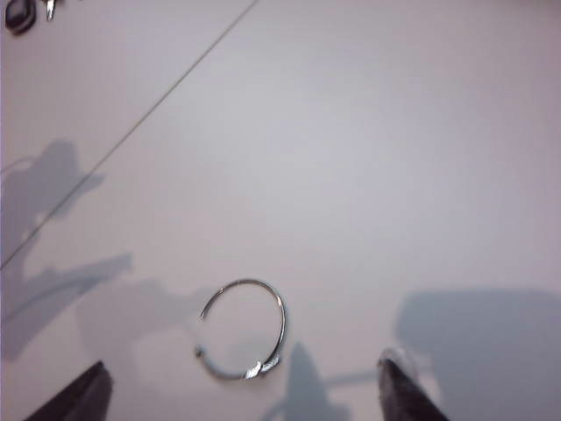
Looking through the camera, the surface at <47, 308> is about 27.4 centimetres away.
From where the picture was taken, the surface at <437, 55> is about 26.1 centimetres away.
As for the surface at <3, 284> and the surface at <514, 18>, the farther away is the surface at <3, 284>.
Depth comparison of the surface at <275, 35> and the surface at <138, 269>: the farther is the surface at <275, 35>.
